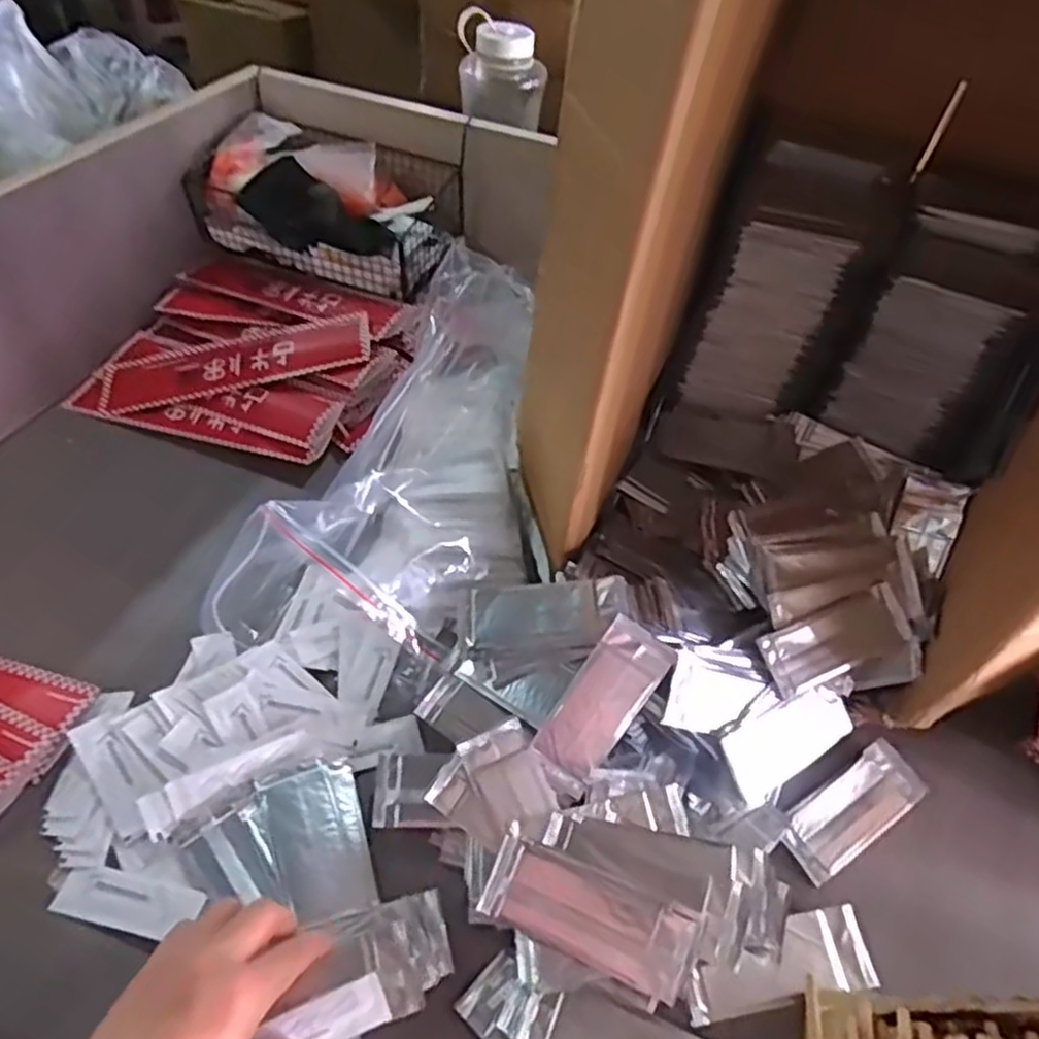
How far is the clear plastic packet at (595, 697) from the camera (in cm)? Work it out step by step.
Edges: (650, 634), (555, 765)
Actual size ≈ 11.0 cm
Size in pixels = √((650 − 555)² + (765 − 634)²) = 162 px
Focal length ≈ 760 px
Depth = focal length × actual size / size in pixels = 760 × 11.0 / 162 = 51.6 cm
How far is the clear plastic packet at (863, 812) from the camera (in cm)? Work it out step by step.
Edges: (794, 858), (908, 764)
Actual size ≈ 10.7 cm
Size in pixels = √((908 − 794)² + (858 − 764)²) = 148 px
Depth = focal length × actual size / size in pixels = 760 × 10.7 / 148 = 54.9 cm
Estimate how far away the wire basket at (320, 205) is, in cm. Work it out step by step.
Edges: (191, 169), (450, 248)
Actual size ≈ 30.8 cm
Size in pixels = √((450 − 191)² + (248 − 169)²) = 271 px
Depth = focal length × actual size / size in pixels = 760 × 30.8 / 271 = 86.4 cm
